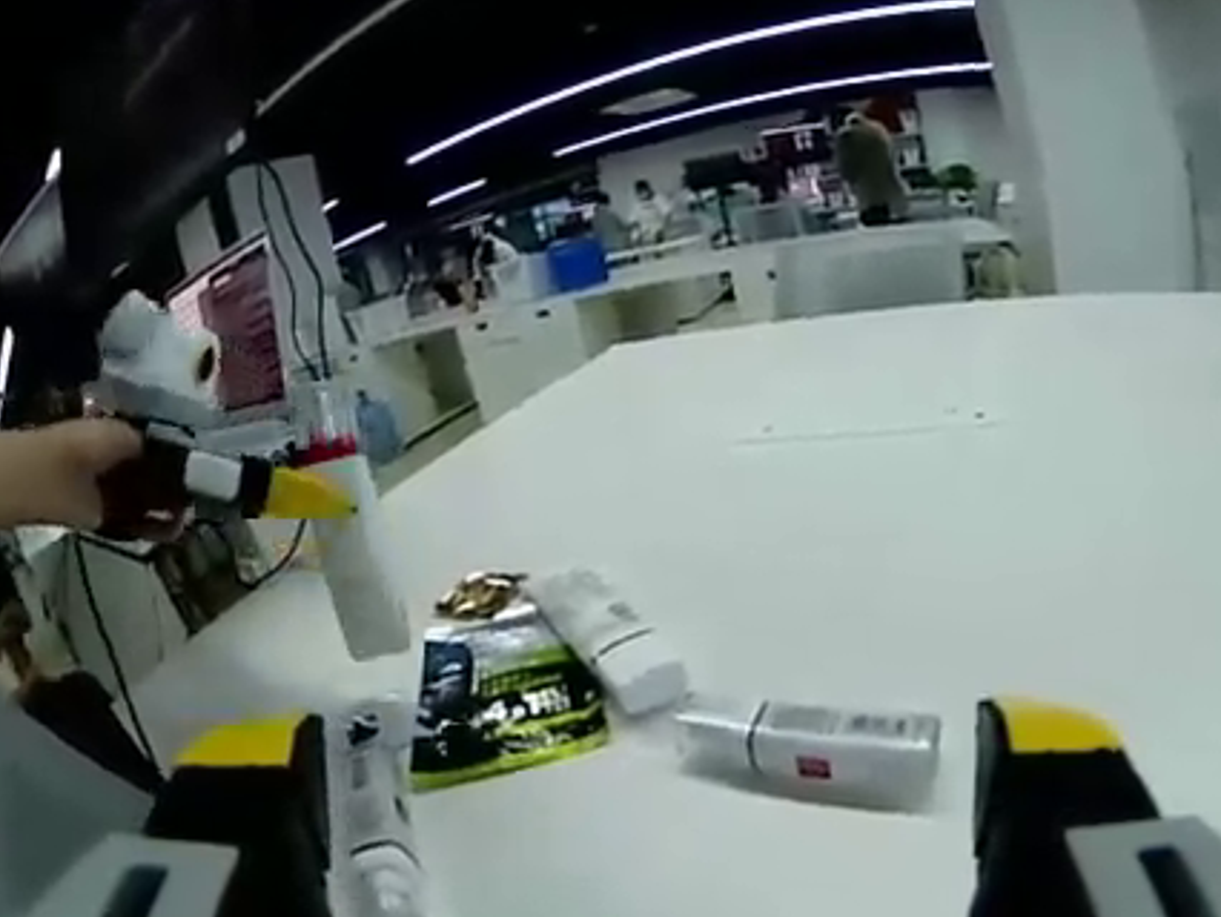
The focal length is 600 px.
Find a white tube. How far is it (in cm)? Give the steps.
Pixel: (611, 637)
Edge pixels: (583, 664), (641, 617)
Apparent size = √((641 − 583)² + (664 − 617)²) = 75 px
Actual size ≈ 4.3 cm
Distance = focal length × actual size ÷ apparent size = 600 × 4.3 ÷ 75 = 34.4 cm
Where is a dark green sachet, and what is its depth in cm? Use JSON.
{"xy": [500, 700], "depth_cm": 33.2}
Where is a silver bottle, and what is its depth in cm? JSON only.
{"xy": [815, 746], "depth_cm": 22.6}
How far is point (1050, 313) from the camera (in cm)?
82.4
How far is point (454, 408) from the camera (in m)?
4.140
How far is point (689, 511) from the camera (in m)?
0.521
